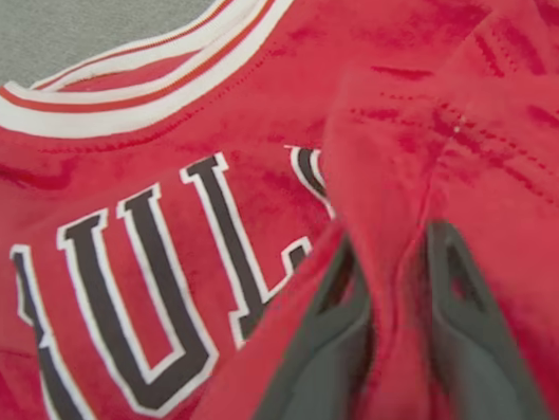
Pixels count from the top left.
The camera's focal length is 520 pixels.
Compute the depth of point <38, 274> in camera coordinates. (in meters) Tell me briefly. Point <38, 274> sits 0.158 m from the camera.
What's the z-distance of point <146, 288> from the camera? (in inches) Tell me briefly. The estimated depth of point <146, 288> from the camera is 5.7 in.
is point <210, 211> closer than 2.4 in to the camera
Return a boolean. false
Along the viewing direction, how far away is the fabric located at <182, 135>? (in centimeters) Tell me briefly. The distance between the lens and the fabric located at <182, 135> is 18.8 cm.
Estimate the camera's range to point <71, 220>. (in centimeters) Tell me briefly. Relative to the camera, point <71, 220> sits at a depth of 16.8 cm.
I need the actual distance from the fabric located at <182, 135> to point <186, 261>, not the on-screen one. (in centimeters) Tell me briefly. The distance separating the fabric located at <182, 135> and point <186, 261> is roughly 5.9 cm.
